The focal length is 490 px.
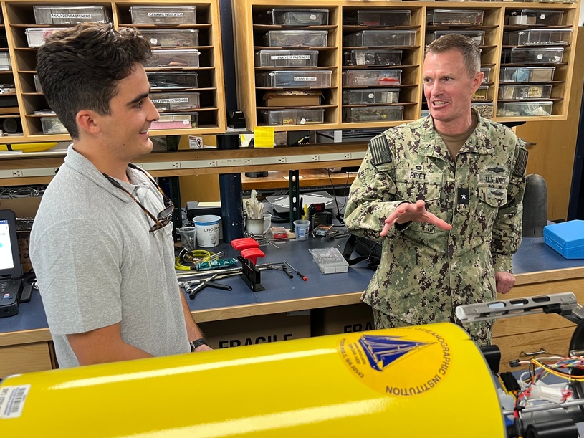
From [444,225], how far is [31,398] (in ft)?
3.32

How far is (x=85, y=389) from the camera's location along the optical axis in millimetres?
611

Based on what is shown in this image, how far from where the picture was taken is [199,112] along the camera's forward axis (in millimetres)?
2204

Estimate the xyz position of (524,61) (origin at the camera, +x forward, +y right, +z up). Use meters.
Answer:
(2.42, 1.15, 0.77)

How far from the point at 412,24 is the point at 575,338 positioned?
1779 mm

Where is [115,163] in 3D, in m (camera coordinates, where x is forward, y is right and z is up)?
(1.09, -0.39, 0.12)

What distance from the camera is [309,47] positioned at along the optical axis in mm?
2151

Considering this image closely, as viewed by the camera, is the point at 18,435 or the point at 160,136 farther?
the point at 160,136

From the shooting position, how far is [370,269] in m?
2.17

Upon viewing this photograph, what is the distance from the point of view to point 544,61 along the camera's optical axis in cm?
243

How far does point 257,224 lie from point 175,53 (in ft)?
3.04

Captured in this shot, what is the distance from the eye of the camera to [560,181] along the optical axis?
5.02 meters

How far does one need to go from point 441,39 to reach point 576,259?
128cm

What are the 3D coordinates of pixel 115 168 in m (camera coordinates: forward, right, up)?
(1.10, -0.40, 0.11)

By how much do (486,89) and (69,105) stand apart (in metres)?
2.03

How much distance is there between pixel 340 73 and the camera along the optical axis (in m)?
2.18

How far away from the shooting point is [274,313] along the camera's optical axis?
2.04m

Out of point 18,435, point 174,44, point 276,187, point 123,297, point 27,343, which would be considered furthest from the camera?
point 276,187

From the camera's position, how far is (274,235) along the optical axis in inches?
101

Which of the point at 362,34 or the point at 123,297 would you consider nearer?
the point at 123,297

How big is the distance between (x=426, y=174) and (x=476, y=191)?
0.60ft

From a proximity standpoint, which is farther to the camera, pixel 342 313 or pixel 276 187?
pixel 276 187

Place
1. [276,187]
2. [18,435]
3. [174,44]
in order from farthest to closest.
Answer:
[276,187] → [174,44] → [18,435]
